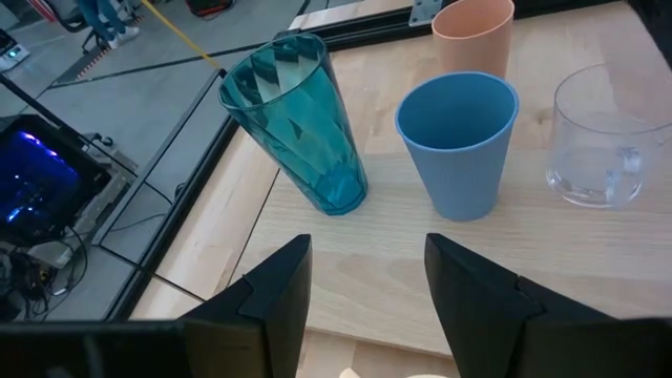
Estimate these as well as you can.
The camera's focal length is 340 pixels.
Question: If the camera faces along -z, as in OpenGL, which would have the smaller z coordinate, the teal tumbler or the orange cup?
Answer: the orange cup

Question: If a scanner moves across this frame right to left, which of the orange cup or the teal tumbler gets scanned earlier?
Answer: the orange cup

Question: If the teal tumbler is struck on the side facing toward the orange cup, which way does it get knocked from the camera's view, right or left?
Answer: left

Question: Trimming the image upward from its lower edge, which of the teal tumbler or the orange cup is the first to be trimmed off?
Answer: the teal tumbler

